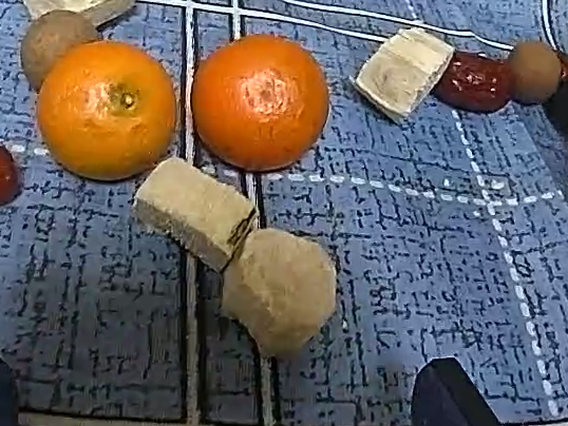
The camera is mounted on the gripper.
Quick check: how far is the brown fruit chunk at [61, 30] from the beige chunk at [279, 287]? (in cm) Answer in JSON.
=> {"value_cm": 8.8}
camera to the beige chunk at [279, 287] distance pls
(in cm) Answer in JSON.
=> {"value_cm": 13.1}
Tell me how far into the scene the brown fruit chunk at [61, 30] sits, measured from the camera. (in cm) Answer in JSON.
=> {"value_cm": 16.3}
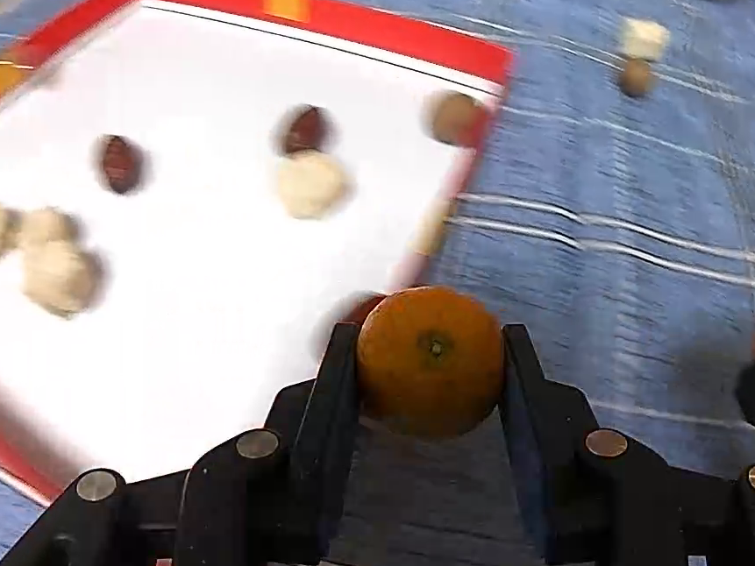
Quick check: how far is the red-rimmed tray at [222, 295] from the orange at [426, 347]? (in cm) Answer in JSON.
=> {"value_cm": 11.0}
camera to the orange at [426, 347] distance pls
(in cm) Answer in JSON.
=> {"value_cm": 9.9}
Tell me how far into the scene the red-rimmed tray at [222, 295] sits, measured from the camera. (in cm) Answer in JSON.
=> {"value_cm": 18.2}
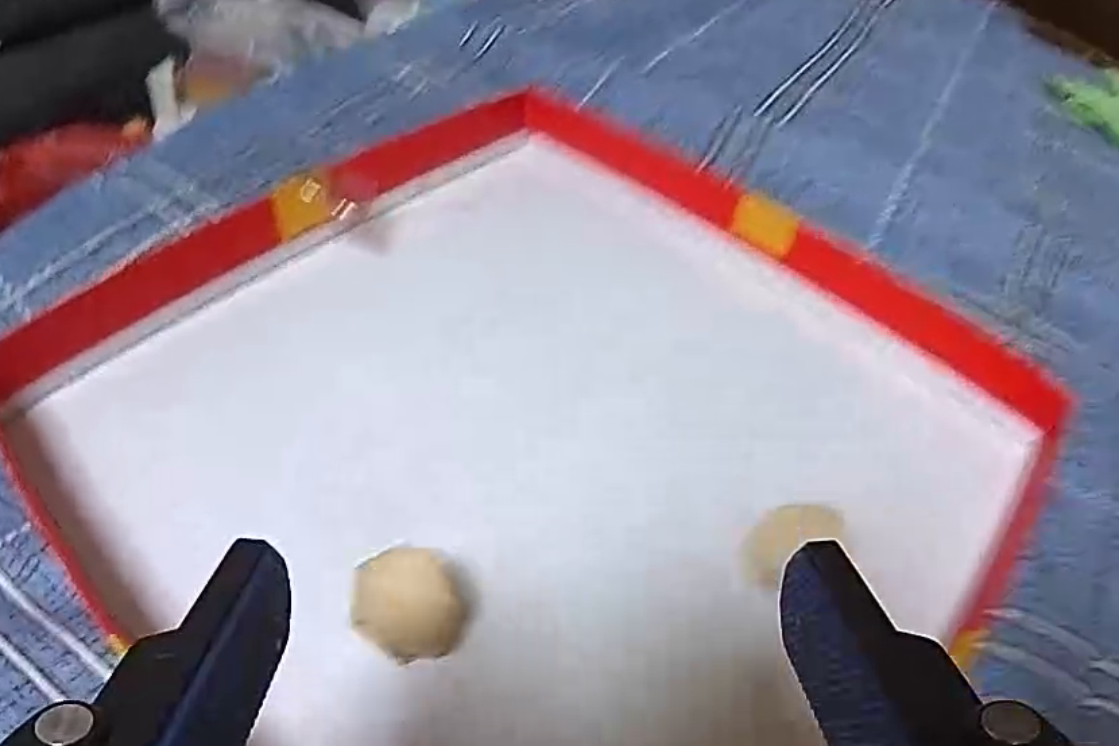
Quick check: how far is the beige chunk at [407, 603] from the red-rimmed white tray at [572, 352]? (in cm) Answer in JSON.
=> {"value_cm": 11.7}
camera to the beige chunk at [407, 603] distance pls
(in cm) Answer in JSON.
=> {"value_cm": 18.5}
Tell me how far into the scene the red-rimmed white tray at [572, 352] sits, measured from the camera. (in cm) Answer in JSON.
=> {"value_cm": 27.8}
